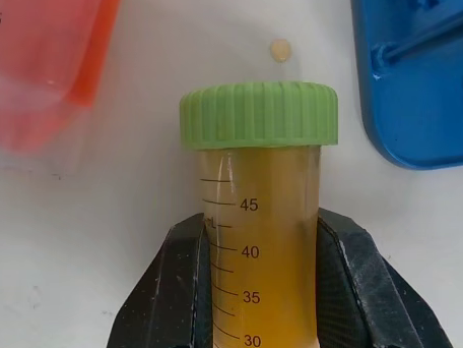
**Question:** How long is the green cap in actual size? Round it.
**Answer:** approximately 3 centimetres

